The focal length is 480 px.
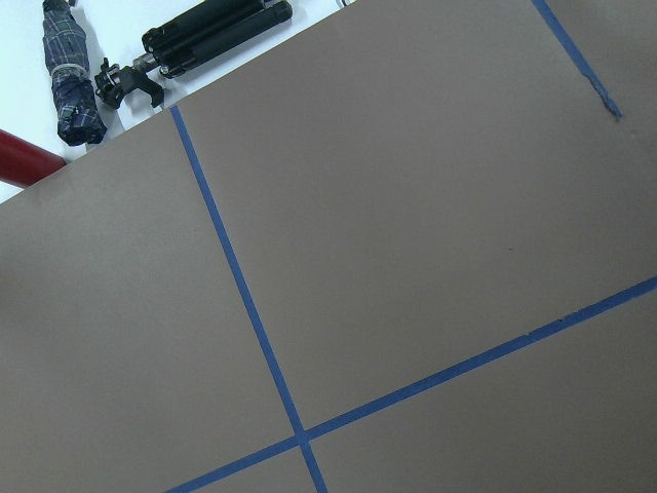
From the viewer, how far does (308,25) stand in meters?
0.612

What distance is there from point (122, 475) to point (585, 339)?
0.479 metres

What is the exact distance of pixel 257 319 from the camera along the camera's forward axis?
0.496 metres

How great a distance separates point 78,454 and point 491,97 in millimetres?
576

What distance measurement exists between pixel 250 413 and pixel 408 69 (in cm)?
39.0

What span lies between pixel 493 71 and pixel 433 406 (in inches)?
13.15

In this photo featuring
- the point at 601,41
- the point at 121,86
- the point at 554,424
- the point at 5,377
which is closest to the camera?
the point at 554,424

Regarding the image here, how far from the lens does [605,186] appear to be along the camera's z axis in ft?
1.442

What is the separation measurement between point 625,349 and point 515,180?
178mm

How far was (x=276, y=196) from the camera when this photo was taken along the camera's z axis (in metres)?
0.513

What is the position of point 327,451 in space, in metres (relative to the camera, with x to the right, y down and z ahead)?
(-0.001, 0.194, 0.459)

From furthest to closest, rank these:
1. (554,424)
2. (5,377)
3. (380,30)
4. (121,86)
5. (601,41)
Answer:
(121,86) > (5,377) > (380,30) > (601,41) > (554,424)

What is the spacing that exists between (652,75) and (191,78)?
550 mm

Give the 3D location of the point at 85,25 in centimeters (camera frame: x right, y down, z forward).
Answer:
(-36.3, -33.4, 71.0)

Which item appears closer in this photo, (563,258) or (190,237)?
(563,258)

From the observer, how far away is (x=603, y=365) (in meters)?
0.416

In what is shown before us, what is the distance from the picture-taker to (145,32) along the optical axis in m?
0.682

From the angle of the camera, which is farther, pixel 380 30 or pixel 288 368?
pixel 380 30

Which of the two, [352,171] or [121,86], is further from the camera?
[121,86]

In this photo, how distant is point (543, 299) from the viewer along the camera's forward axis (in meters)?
0.436

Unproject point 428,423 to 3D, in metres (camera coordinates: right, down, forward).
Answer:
(0.092, 0.161, 0.442)

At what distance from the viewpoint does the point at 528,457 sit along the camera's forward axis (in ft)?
1.373

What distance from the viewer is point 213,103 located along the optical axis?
1.803ft
